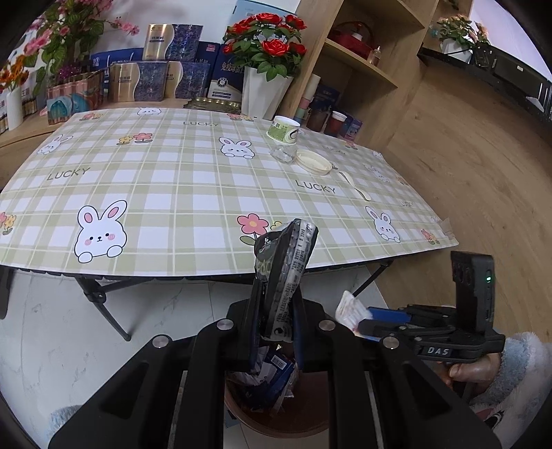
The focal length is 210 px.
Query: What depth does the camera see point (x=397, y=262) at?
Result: I'd estimate 85.9 centimeters.
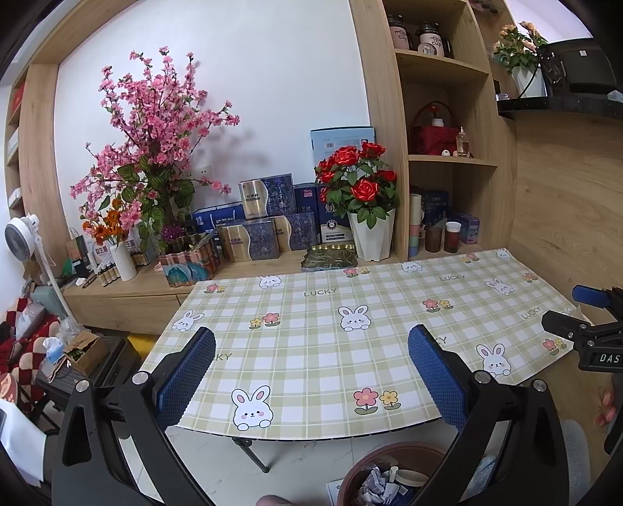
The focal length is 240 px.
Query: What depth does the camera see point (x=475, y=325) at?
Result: I'd estimate 44.6 centimeters.
